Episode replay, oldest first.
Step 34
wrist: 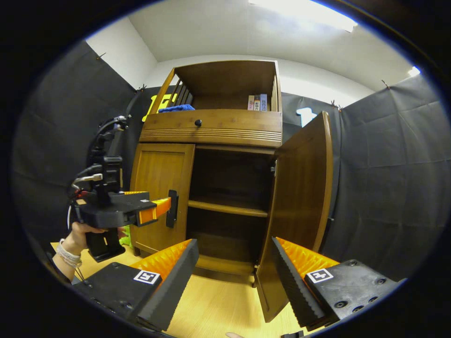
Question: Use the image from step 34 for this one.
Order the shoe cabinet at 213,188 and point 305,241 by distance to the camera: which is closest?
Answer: The nearer one is point 305,241.

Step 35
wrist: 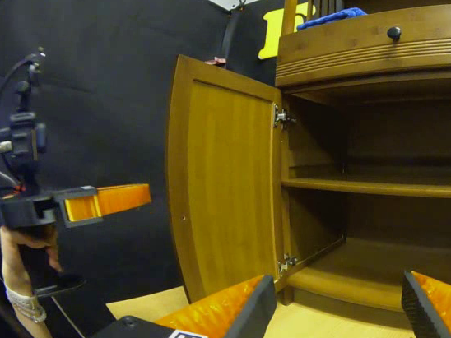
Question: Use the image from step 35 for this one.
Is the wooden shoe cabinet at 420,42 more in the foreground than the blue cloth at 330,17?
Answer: Yes.

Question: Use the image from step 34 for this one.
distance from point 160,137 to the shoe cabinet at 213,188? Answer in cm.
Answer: Roughly 45.9 cm.

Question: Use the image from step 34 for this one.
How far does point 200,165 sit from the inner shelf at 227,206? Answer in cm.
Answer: approx 44.6 cm

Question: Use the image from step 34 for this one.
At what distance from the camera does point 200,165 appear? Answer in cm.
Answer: Somewhere near 89.4 cm.

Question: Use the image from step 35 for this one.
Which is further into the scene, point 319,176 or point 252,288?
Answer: Farther: point 319,176

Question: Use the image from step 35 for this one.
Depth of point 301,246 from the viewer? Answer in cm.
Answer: 63.6 cm, roughly.

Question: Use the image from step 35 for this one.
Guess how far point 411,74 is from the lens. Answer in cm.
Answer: Approximately 33.5 cm.

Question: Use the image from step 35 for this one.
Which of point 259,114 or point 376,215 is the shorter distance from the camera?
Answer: It's point 259,114.

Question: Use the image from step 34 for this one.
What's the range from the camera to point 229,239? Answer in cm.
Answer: Point 229,239 sits about 80.5 cm away.

